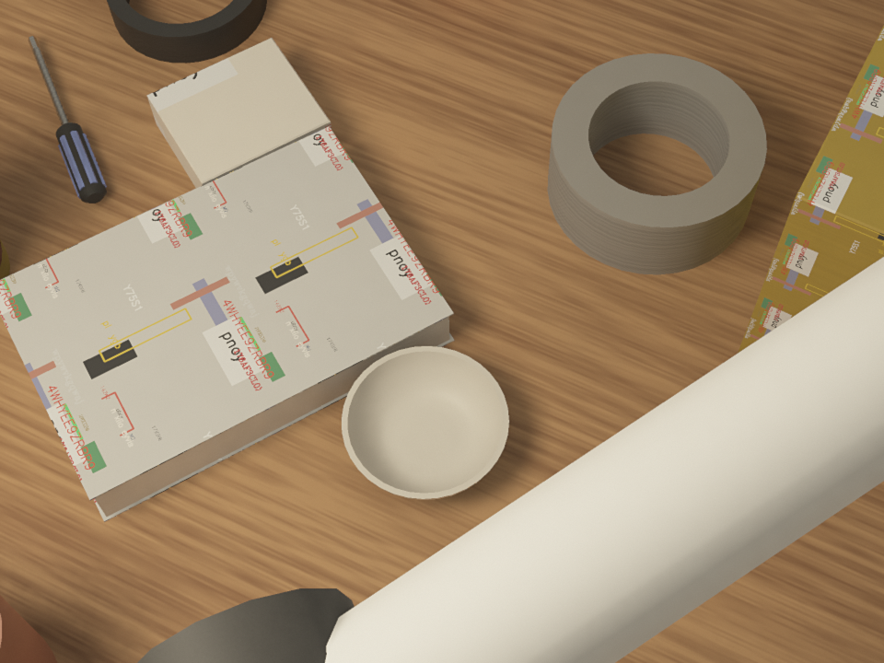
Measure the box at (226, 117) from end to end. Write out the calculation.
Physical size ≈ 8.4 cm
Opposite edges: (169, 144), (302, 82)
Size in pixels = √((302 − 169)² + (144 − 82)²) = 147 px
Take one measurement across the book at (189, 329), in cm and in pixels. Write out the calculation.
Physical size ≈ 20.3 cm
Opposite edges: (44, 404), (394, 224)
Size in pixels = √((394 − 44)² + (404 − 224)²) = 394 px
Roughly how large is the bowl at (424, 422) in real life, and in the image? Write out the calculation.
Physical size ≈ 8.3 cm
Opposite edges: (368, 479), (481, 365)
Size in pixels = √((481 − 368)² + (479 − 365)²) = 161 px
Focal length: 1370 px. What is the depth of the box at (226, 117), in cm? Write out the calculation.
Depth = focal length × physical size ÷ size in pixels = 1370 × 8.4 ÷ 147 = 78.3 cm
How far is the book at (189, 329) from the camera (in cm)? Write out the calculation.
Depth = focal length × physical size ÷ size in pixels = 1370 × 20.3 ÷ 394 = 70.6 cm
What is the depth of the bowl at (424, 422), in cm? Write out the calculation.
Depth = focal length × physical size ÷ size in pixels = 1370 × 8.3 ÷ 161 = 70.6 cm
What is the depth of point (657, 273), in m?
0.753
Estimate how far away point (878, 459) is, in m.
0.339
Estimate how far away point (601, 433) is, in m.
0.710
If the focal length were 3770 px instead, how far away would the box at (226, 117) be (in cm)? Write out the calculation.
Depth = focal length × physical size ÷ size in pixels = 3770 × 8.4 ÷ 147 = 215.4 cm
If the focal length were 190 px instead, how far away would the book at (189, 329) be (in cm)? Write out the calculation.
Depth = focal length × physical size ÷ size in pixels = 190 × 20.3 ÷ 394 = 9.8 cm
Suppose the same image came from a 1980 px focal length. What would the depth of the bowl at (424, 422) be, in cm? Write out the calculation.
Depth = focal length × physical size ÷ size in pixels = 1980 × 8.3 ÷ 161 = 102.1 cm
